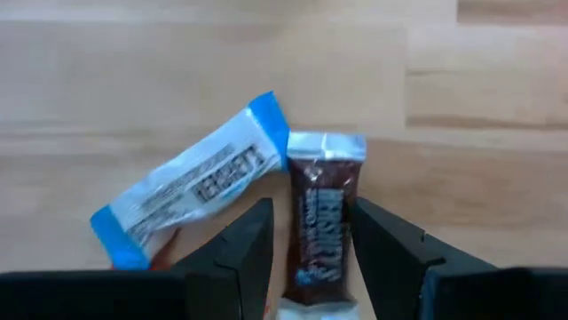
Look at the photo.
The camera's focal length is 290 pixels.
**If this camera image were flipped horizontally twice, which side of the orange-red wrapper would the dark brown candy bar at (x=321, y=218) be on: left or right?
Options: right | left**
right

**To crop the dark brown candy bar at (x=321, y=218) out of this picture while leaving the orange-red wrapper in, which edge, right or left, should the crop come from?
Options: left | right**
right

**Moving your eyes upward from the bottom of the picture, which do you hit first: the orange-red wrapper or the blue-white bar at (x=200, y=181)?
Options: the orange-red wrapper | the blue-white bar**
the orange-red wrapper

